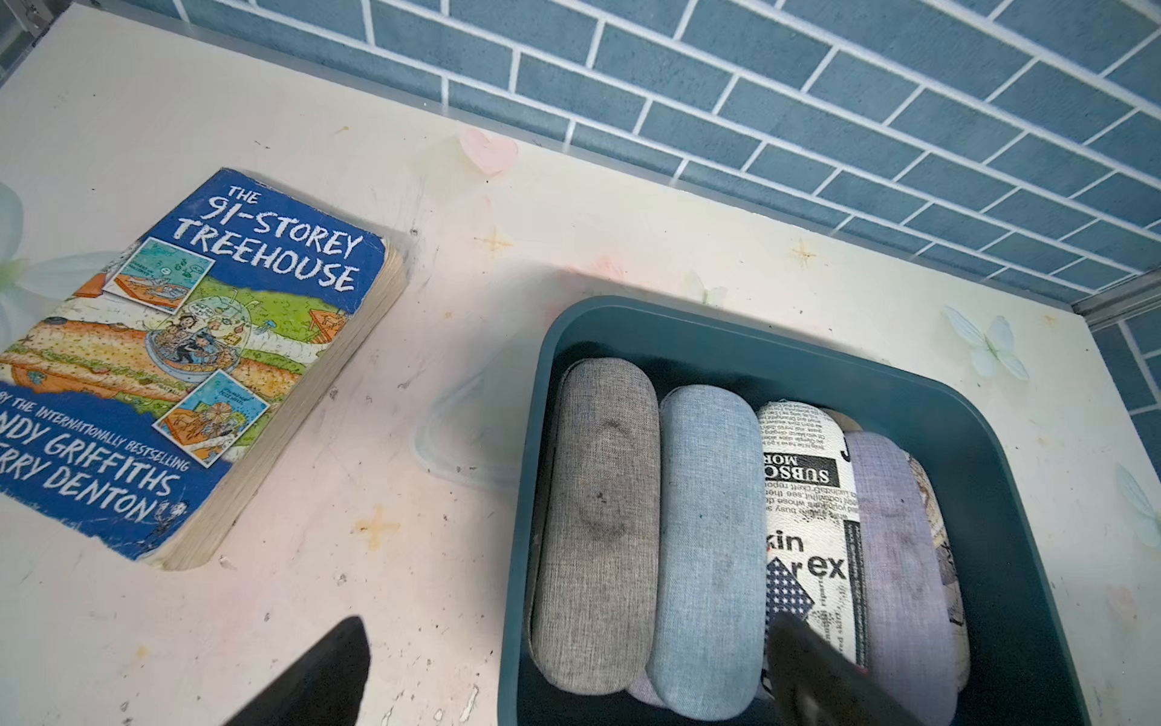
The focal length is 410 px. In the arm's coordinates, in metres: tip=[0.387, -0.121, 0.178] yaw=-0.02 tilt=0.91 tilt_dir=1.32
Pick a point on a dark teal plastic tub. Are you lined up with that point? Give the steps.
Dark teal plastic tub: pixel (687, 349)
Going straight down, the gripper lands at: (505, 596)
Offset right in the picture ≈ 0.120 m
Offset up in the picture ≈ 0.142 m
Picture right, in the arm's axes = (cos(yaw), sin(yaw)) = (cos(-0.02), sin(-0.02)) = (1.000, -0.020)
Picture up, in the arm's axes = (-sin(yaw), cos(yaw)) = (0.020, 1.000)
Move = offset right × picture right + offset up × picture up = 0.120 × (1.000, -0.020) + 0.142 × (0.020, 1.000) = (0.123, 0.140) m
Target = tip + move = (0.387, -0.121) + (0.123, 0.140) = (0.510, 0.019) m
Length of the move = √(0.123² + 0.140²) = 0.186 m
Lined up (within 0.02 m)? 0.186 ≥ 0.02, so no
